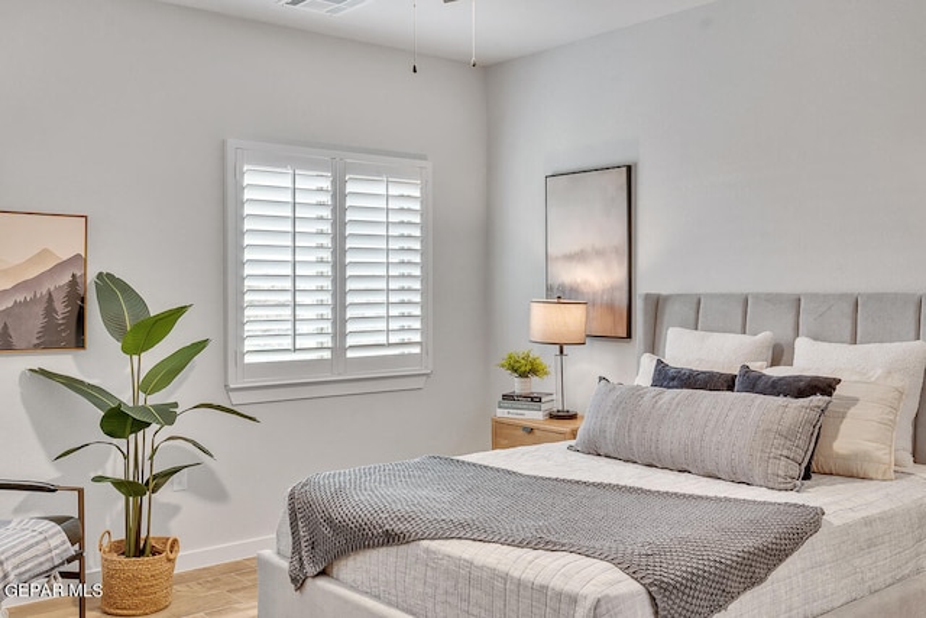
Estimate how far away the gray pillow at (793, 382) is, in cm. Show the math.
Edge pixels: (735, 378), (836, 389)
Actual size ≈ 37.2 cm
Size in pixels = √((836 - 735)² + (389 - 378)²) = 102 px
Focal length ≈ 930 px
Depth = focal length × actual size / size in pixels = 930 × 37.2 / 102 = 339.2 cm
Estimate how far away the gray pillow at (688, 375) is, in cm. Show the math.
Edge pixels: (652, 372), (734, 388)
Actual size ≈ 33.5 cm
Size in pixels = √((734 - 652)² + (388 - 372)²) = 84 px
Depth = focal length × actual size / size in pixels = 930 × 33.5 / 84 = 370.9 cm
